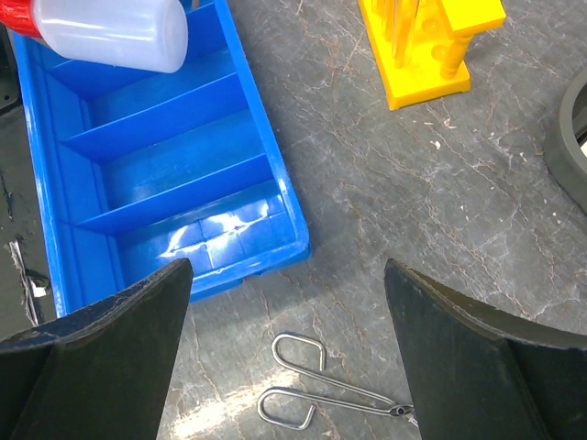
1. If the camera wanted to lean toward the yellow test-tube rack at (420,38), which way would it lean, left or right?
right
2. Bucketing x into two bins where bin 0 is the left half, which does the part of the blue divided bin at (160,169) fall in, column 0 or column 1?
column 0
